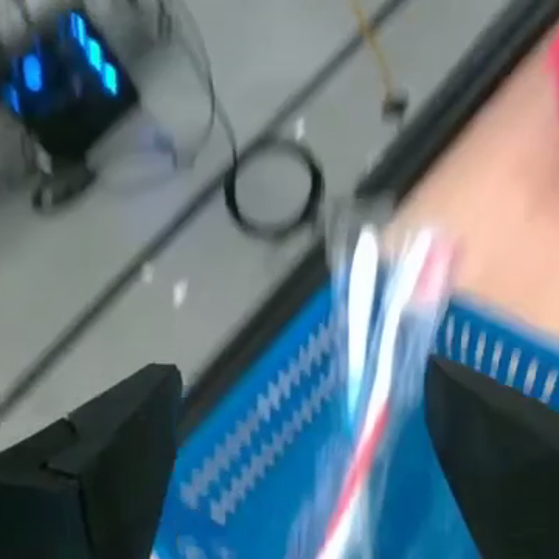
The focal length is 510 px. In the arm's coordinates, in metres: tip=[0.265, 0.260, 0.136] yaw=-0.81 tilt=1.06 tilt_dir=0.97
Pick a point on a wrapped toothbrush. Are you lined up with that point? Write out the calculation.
Wrapped toothbrush: at (374, 350)
Going straight down, the gripper lands at: (381, 500)
Gap right in the picture ≈ 0.009 m
Gap up in the picture ≈ 0.050 m
Picture right, in the arm's axes = (cos(yaw), sin(yaw)) = (cos(-0.81), sin(-0.81)) = (0.689, -0.724)
Picture up, in the arm's axes = (-sin(yaw), cos(yaw)) = (0.724, 0.689)
Move = gap right · picture right + gap up · picture up = 0.009 · (0.689, -0.724) + 0.050 · (0.724, 0.689) = (0.042, 0.028) m
Goal = tip + move = (0.265, 0.260) + (0.042, 0.028) = (0.307, 0.288) m
Distance to move = √(0.042² + 0.028²) = 0.050 m
Lined up (within 0.02 m)? 0.050 ≥ 0.02, so no
